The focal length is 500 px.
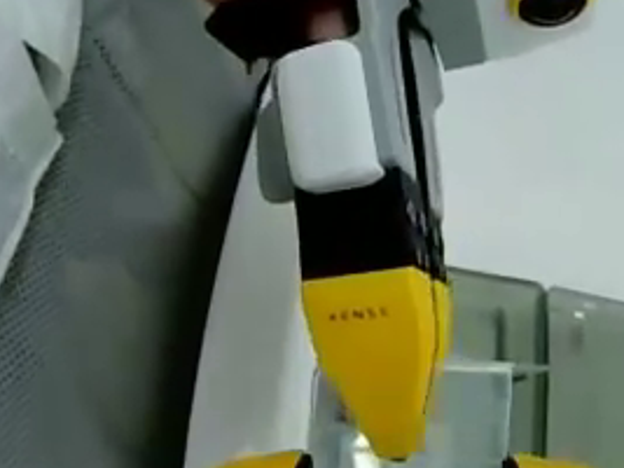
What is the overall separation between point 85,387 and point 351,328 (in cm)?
18.1

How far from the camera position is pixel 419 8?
0.445ft

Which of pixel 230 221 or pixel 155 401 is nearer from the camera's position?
pixel 155 401

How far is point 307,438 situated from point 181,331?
0.329ft

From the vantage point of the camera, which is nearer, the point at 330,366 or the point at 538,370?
the point at 330,366

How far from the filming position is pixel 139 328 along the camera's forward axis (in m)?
0.270

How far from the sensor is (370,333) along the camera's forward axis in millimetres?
108

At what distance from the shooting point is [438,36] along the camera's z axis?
0.486ft

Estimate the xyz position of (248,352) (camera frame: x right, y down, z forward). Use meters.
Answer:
(-0.039, 0.070, 0.290)

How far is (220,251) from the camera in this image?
0.314 meters

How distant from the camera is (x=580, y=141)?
391mm

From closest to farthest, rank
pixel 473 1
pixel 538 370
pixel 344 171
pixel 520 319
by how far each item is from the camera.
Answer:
pixel 344 171, pixel 473 1, pixel 538 370, pixel 520 319

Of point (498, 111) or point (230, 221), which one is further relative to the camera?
point (498, 111)

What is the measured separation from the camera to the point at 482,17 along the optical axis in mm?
136

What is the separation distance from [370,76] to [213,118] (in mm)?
239

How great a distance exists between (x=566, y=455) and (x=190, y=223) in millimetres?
280

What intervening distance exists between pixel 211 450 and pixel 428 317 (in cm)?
20.9

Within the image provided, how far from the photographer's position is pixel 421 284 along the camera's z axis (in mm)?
105

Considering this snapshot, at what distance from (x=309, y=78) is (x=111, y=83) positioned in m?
0.174

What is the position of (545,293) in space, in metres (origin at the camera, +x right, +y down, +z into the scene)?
(0.141, 0.037, 0.276)

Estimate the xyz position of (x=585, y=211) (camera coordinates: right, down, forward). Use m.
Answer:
(0.222, -0.019, 0.360)

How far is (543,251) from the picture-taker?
34.1 centimetres

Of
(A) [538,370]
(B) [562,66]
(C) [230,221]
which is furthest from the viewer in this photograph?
(B) [562,66]
